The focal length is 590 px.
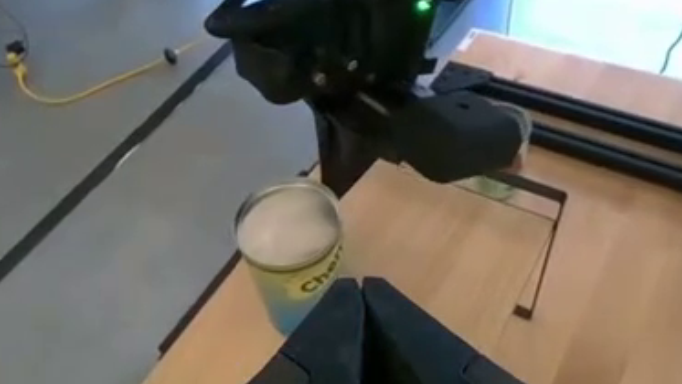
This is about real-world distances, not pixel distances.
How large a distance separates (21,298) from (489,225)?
1625mm

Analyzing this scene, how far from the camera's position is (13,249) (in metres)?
1.793

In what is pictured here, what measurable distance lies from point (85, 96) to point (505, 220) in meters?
2.173

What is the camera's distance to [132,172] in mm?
1960

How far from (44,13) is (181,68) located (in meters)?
0.945

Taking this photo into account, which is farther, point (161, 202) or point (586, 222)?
point (161, 202)

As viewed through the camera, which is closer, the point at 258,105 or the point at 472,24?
the point at 258,105

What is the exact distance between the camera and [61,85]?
233.5 cm

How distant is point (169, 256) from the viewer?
5.616ft

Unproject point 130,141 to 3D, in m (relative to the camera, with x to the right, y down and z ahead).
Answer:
(-0.754, -0.179, 2.067)

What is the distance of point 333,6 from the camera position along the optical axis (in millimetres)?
292

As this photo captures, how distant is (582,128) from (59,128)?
197.6 centimetres

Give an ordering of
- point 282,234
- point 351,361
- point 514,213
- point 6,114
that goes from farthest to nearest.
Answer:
point 6,114, point 514,213, point 282,234, point 351,361

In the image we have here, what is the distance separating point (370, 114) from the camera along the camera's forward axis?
12.90 inches

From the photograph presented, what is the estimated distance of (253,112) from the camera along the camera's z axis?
82.81 inches

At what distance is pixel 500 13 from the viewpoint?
230.1 centimetres

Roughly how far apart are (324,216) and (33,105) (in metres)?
2.351

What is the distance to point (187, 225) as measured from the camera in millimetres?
1780

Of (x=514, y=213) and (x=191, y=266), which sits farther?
(x=191, y=266)

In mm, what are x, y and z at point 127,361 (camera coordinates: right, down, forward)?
(-560, 441, 1500)

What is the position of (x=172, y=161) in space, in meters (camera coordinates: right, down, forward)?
(-0.573, -0.102, 1.973)

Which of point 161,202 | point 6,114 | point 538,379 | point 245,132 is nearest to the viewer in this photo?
point 538,379

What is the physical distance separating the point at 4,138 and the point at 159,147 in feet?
2.165
